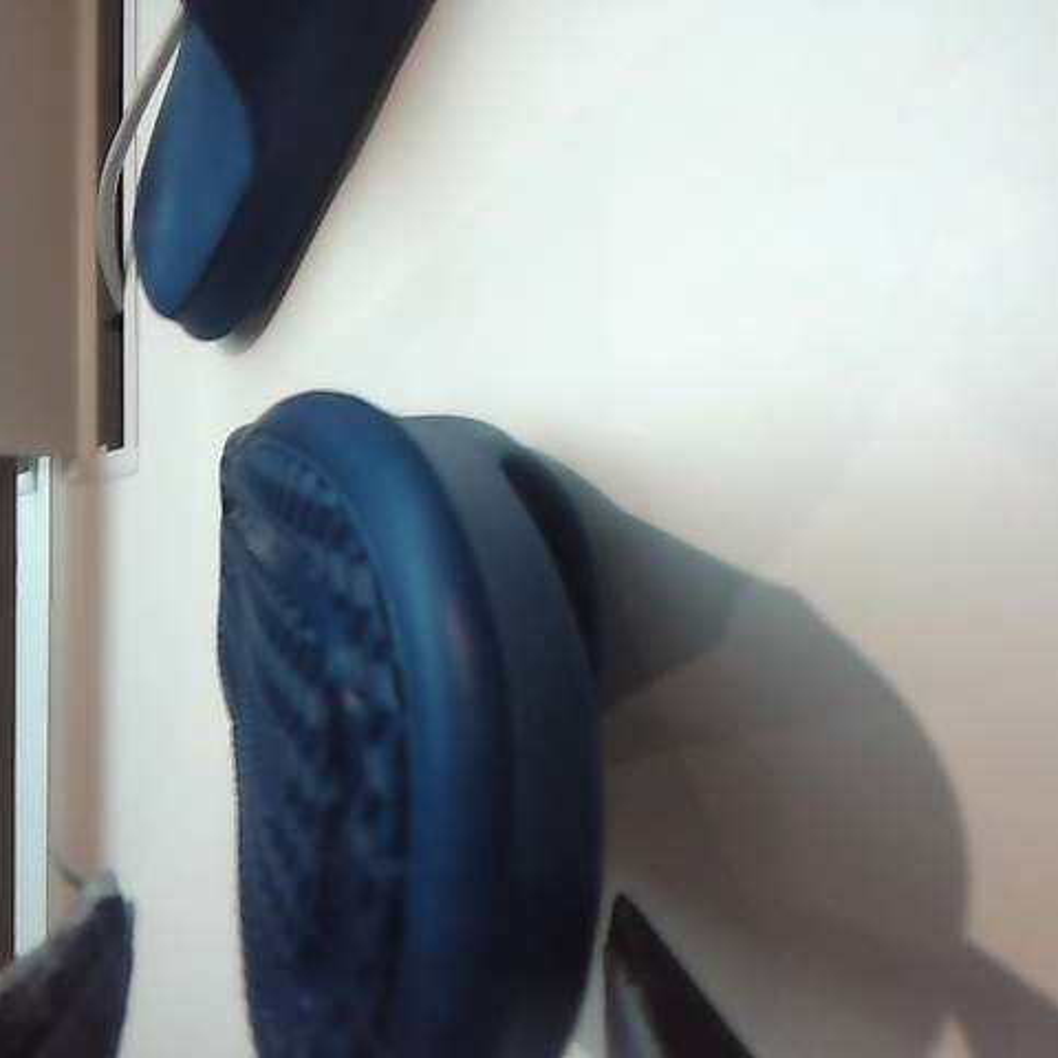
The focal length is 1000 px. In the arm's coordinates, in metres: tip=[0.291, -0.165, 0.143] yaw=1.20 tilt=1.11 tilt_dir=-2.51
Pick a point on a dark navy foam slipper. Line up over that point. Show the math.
Dark navy foam slipper: pixel (278, 82)
Where the gripper would land: (479, 907)
Gap right in the picture ≈ -0.196 m
Gap up in the picture ≈ 0.168 m
Picture right, in the arm's axes = (cos(yaw), sin(yaw)) = (cos(1.20), sin(1.20)) = (0.362, 0.932)
Picture up, in the arm's axes = (-sin(yaw), cos(yaw)) = (-0.932, 0.362)
Move = gap right × picture right + gap up × picture up = -0.196 × (0.362, 0.932) + 0.168 × (-0.932, 0.362) = (-0.228, -0.122) m
Goal = tip + move = (0.291, -0.165) + (-0.228, -0.122) = (0.063, -0.287) m
Length of the move = √((-0.228)² + (-0.122)²) = 0.259 m
Already lined up (within 0.02 m)? 0.259 ≥ 0.02, so no
